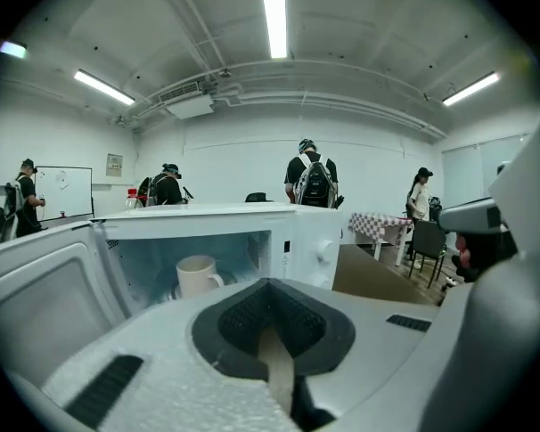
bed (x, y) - Not in frame.
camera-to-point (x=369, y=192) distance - 8.0 ft.
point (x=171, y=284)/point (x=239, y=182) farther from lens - Point (x=239, y=182).
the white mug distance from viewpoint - 0.7 ft.
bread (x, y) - Can't see any bread.
